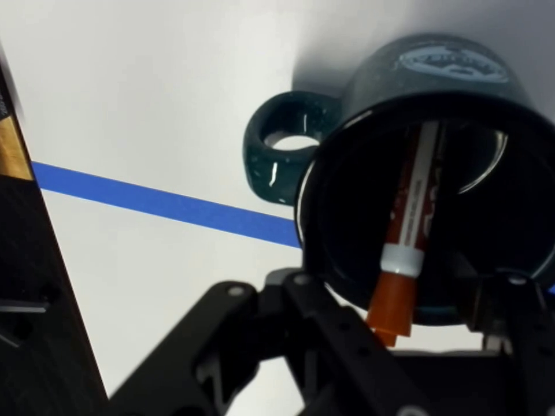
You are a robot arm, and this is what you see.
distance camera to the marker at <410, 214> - 169mm.
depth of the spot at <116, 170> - 294mm.
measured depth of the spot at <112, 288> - 374mm.
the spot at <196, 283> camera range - 344mm.
